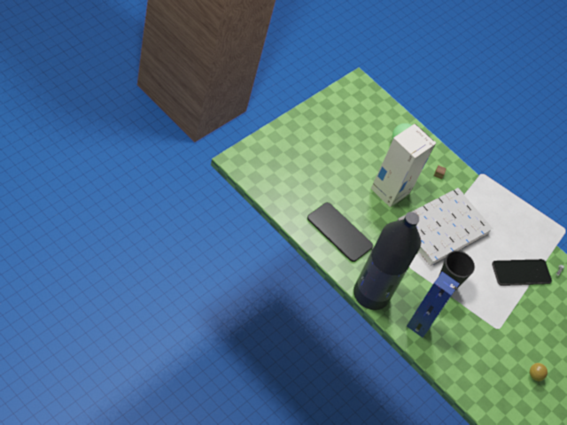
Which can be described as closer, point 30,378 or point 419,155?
point 419,155

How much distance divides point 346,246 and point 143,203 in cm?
119.4

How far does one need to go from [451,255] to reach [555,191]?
1594 millimetres

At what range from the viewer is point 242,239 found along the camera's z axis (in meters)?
3.40

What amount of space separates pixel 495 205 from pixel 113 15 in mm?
1887

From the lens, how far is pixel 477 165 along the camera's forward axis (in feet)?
12.44

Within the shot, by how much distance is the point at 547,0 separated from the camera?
173.14 inches

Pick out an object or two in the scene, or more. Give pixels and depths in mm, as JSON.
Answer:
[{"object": "box", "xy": [402, 165], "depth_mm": 2368}, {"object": "book", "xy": [448, 226], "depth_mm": 2458}]

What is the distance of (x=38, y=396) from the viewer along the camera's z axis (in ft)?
9.71

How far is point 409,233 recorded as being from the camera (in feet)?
6.88

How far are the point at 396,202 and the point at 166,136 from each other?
130.5 cm

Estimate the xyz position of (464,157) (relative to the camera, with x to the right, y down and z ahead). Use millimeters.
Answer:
(671, -205, 3801)

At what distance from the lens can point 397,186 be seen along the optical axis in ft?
7.95

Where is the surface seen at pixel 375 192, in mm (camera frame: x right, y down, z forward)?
(223, -49, 2499)

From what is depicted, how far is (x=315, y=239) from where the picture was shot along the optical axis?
2388 mm

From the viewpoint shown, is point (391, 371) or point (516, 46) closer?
point (391, 371)

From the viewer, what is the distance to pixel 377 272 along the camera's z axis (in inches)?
86.42

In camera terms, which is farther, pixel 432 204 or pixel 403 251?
pixel 432 204
